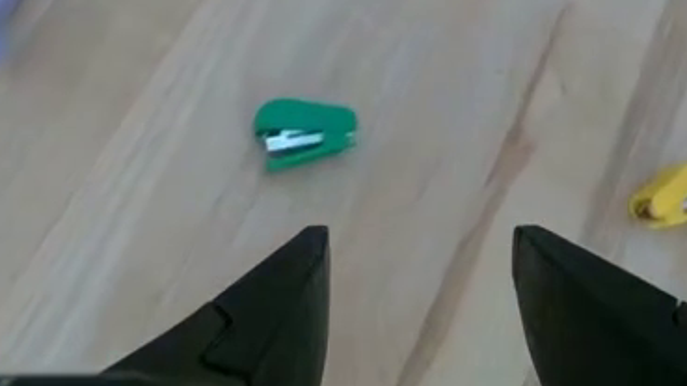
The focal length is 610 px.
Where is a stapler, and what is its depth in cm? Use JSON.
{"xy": [676, 200], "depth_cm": 25.6}
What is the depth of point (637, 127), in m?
0.278
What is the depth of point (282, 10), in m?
0.251
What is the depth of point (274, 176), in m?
0.236
